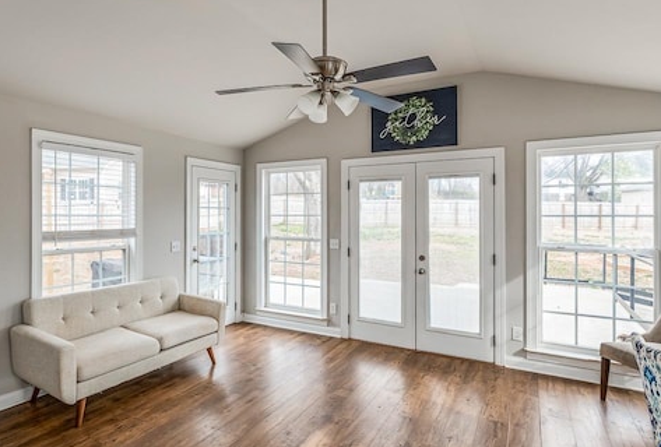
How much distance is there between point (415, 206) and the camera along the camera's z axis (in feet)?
14.3

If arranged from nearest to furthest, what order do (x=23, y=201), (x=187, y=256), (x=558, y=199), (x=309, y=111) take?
(x=309, y=111) → (x=23, y=201) → (x=558, y=199) → (x=187, y=256)

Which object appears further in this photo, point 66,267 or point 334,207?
point 334,207

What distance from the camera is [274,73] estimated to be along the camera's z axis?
3.62 m

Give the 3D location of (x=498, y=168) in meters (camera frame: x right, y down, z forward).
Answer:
(1.61, -0.54, 3.98)

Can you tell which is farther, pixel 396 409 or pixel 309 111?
pixel 396 409

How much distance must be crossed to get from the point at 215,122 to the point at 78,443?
313 centimetres

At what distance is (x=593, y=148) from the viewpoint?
363cm

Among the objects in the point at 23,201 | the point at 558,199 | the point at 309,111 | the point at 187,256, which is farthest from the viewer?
the point at 187,256

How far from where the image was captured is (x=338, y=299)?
4.81 m

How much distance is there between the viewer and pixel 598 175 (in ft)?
12.0

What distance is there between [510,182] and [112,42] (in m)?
3.58

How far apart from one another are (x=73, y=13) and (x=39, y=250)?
73.2 inches

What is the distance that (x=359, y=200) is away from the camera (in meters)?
4.66

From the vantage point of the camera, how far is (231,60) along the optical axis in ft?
10.9

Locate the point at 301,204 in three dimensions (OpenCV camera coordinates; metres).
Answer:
(-0.38, -0.24, 5.05)

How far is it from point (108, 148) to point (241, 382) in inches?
96.3

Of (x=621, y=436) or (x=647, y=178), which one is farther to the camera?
(x=647, y=178)

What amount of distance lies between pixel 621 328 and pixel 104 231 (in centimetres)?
470

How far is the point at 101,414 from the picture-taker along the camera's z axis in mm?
2885

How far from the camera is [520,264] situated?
12.8ft

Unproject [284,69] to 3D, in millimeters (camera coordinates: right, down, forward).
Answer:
(-421, -1390, 3577)

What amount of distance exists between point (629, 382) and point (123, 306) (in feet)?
14.5
